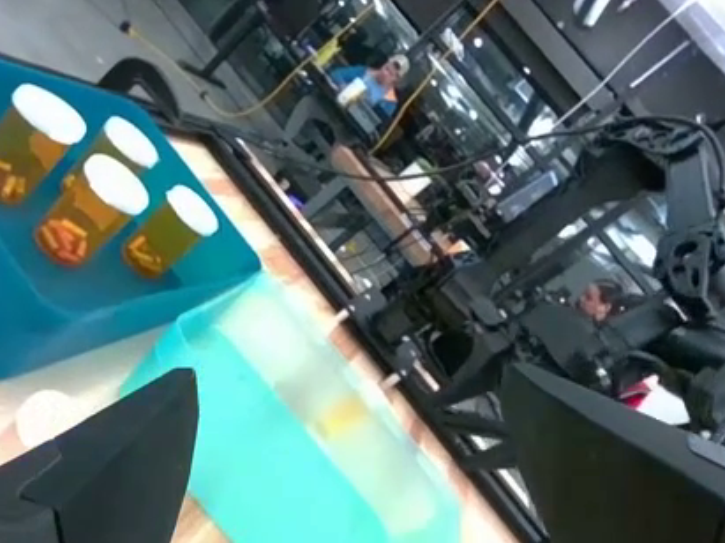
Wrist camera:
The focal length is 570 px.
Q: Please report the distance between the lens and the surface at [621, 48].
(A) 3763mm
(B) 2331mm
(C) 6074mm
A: (A) 3763mm
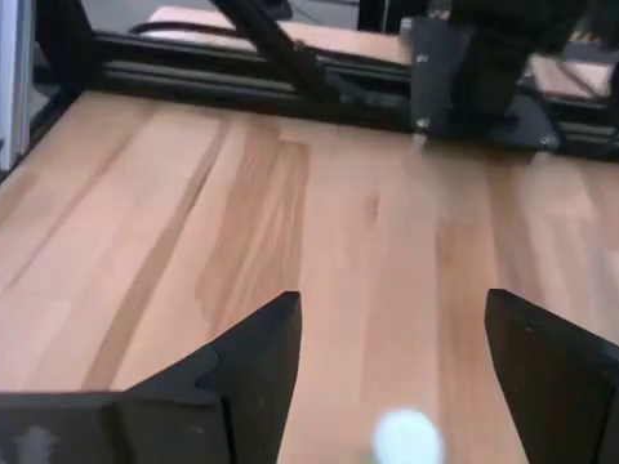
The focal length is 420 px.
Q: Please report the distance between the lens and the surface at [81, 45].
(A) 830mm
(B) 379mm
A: (B) 379mm
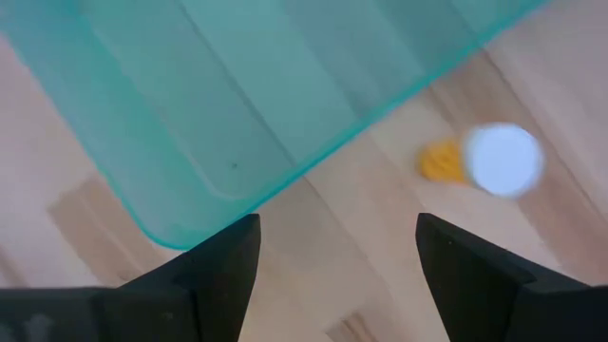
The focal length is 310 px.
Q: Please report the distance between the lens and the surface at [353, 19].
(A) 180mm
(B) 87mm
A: (A) 180mm
